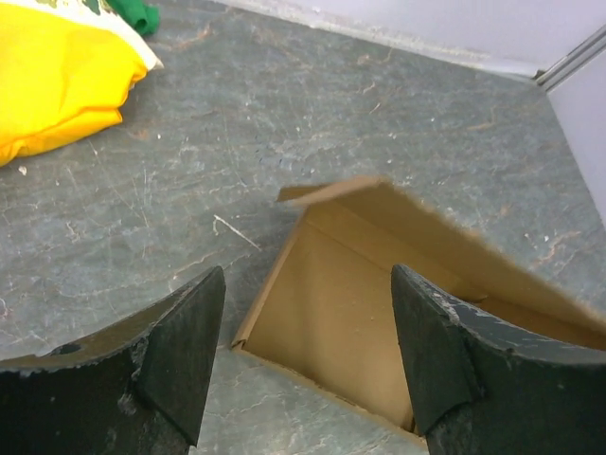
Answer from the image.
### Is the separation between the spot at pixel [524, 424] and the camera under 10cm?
Yes.

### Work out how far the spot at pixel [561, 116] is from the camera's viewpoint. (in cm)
Approx. 83.4cm.

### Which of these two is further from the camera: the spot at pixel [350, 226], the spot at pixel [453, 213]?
The spot at pixel [453, 213].

